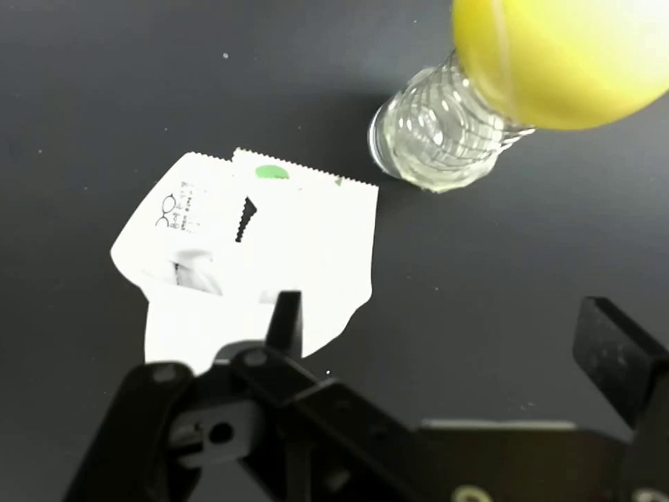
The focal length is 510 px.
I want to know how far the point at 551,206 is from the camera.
Somewhere near 12.6 inches.
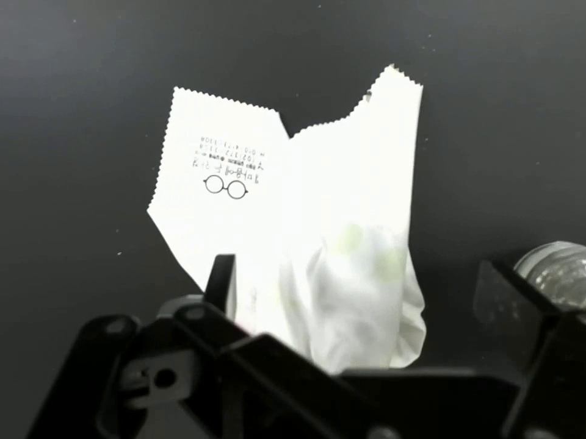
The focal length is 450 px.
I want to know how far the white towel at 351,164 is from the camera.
Somewhere near 9.1 inches.
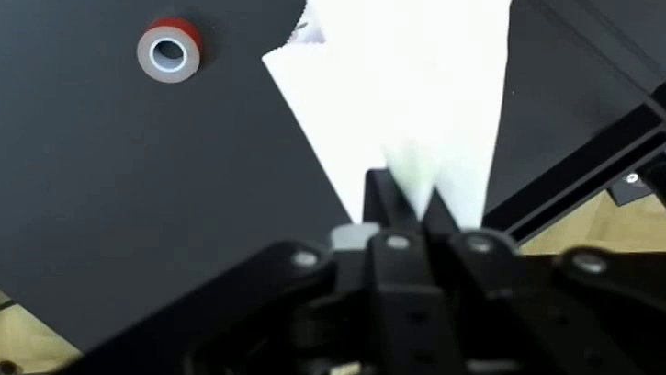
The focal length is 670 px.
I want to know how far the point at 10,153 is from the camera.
Somewhere near 24.4 inches.
